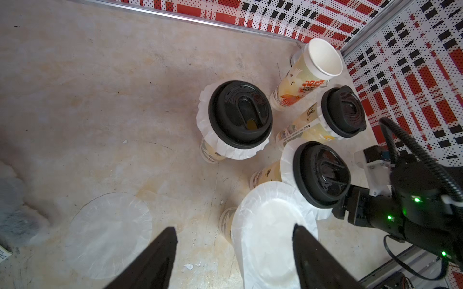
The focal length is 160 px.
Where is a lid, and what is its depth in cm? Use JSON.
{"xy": [240, 110], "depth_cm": 20.0}
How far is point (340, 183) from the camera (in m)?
0.217
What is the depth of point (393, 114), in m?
0.615
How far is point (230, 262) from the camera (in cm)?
31.7
